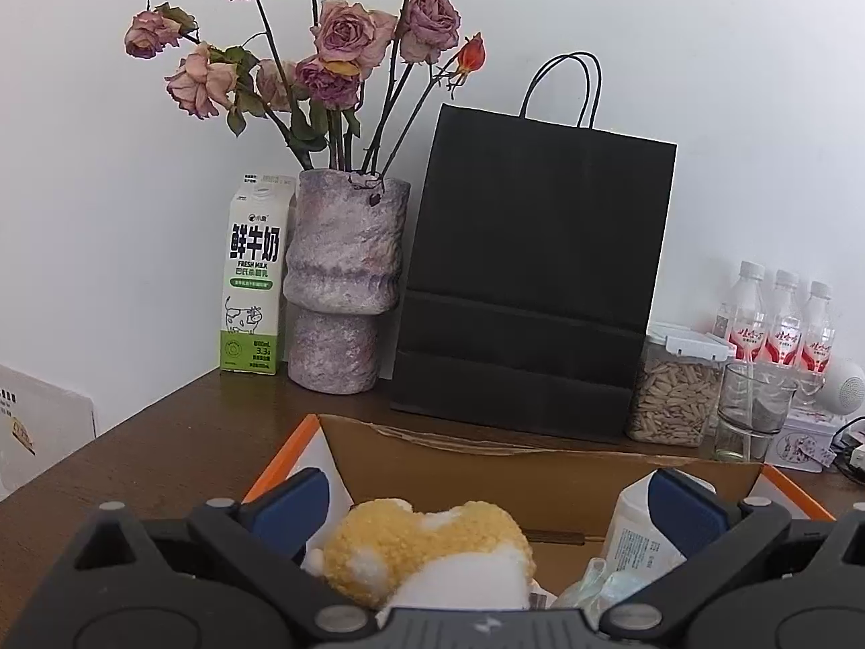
To slide the box at <801, 445> to the horizontal centre of the photo, which way should it move, right or left?
left
Suppose two grippers wait at opposite side edges of the image. Which one, right or left, has the shorter reach to the box at <801, 445>?
right
